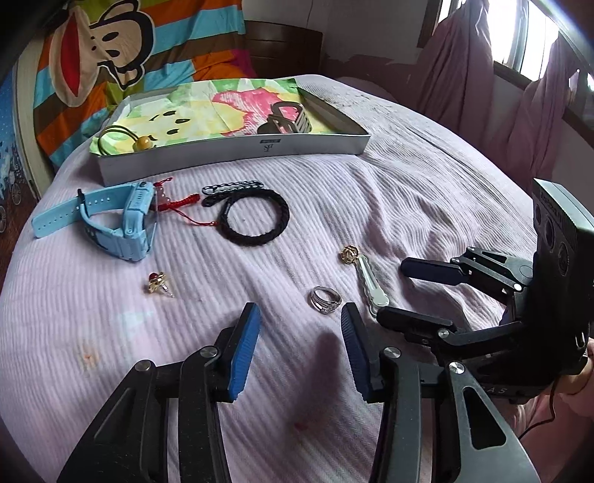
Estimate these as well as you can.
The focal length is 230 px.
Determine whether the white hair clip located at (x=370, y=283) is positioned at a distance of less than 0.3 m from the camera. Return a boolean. true
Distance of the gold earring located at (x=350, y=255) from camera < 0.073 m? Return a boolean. false
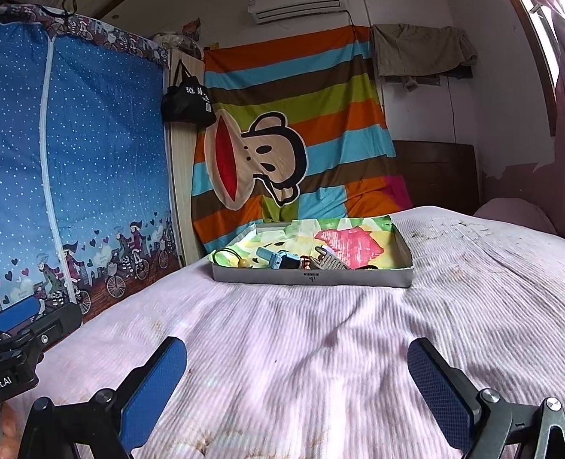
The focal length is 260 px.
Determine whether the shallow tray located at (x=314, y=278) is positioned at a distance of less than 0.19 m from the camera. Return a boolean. false
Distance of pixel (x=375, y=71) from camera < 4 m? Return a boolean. true
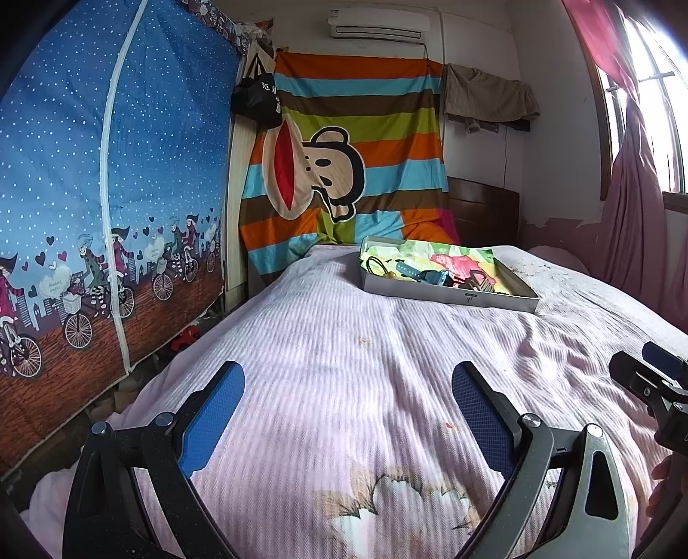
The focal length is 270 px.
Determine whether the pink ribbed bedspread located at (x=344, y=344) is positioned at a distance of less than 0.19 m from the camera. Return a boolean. false
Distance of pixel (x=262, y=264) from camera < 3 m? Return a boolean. true
